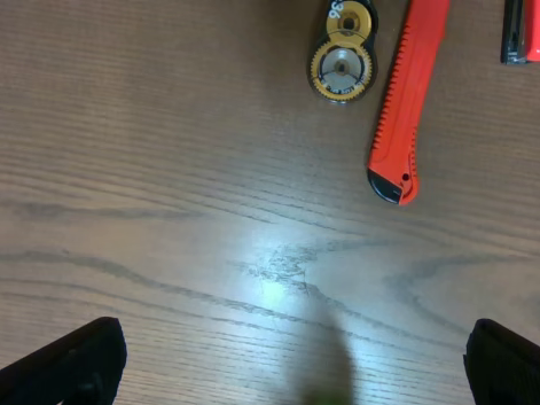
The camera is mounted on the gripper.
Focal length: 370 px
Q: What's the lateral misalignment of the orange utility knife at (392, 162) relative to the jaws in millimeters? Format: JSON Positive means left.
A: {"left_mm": -70}
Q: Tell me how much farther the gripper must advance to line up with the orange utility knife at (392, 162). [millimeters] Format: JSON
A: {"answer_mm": 171}
